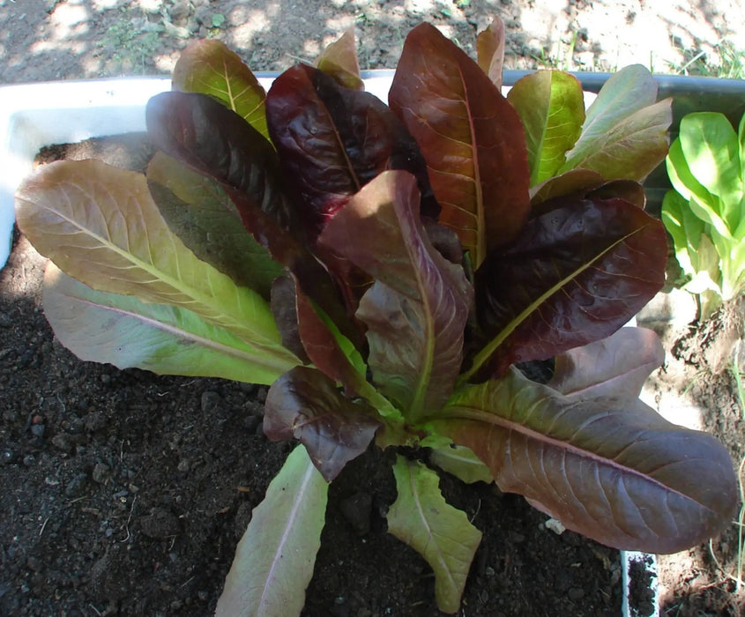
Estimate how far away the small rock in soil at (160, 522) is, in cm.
38.6
